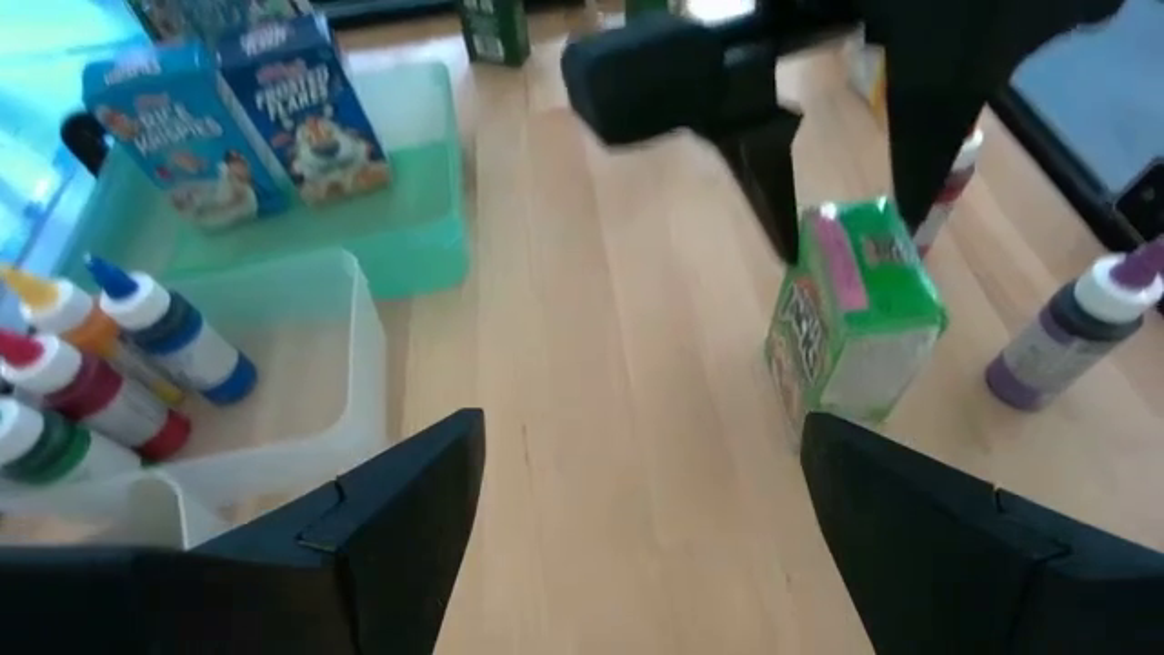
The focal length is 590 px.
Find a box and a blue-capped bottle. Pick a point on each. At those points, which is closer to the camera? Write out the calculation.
Box: at (280, 62), depth ≈ 38.5 cm
Blue-capped bottle: at (168, 328), depth ≈ 31.2 cm
Comparison: 31.2 < 38.5
Closer: blue-capped bottle
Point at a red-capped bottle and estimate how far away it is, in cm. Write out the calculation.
Position in the image: (82, 390)
Opposite edges: (75, 420), (106, 362)
Size in the image = sqrt((106 - 75)^2 + (420 - 362)^2) = 66 px
Physical size ≈ 3.2 cm
Depth = focal length * physical size / size in the image = 590 * 3.2 / 66 = 28.6 cm
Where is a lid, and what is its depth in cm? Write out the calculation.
Position in the image: (42, 361)
Opposite edges: (36, 393), (42, 335)
Size in the image = sqrt((42 - 36)^2 + (393 - 335)^2) = 58 px
Physical size ≈ 2.9 cm
Depth = focal length * physical size / size in the image = 590 * 2.9 / 58 = 29.5 cm
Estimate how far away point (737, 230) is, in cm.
42.4
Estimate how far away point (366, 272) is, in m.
0.39
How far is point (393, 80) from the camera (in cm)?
47.1
